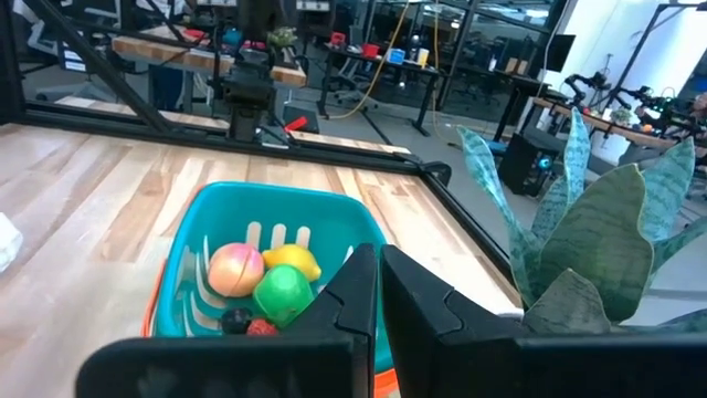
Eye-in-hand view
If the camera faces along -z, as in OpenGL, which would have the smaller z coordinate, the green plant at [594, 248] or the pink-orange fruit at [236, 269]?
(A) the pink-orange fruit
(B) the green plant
A
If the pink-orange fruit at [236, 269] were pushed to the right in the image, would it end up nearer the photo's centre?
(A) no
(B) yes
B
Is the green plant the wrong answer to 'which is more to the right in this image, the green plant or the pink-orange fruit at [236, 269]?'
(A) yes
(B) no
B
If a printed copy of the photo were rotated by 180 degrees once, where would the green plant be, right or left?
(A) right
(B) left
B
